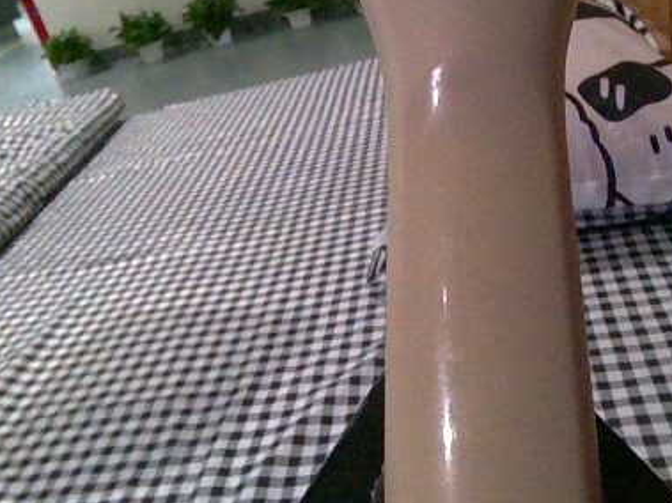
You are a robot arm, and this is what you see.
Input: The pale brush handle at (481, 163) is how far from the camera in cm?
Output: 8.5
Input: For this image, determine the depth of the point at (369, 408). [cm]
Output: 9.1
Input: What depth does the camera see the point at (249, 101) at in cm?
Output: 150.3
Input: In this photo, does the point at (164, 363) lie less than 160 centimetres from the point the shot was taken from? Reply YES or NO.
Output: YES
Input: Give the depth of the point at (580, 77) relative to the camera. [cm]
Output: 69.7
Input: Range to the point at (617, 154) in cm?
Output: 65.9
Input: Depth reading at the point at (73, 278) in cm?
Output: 100.1
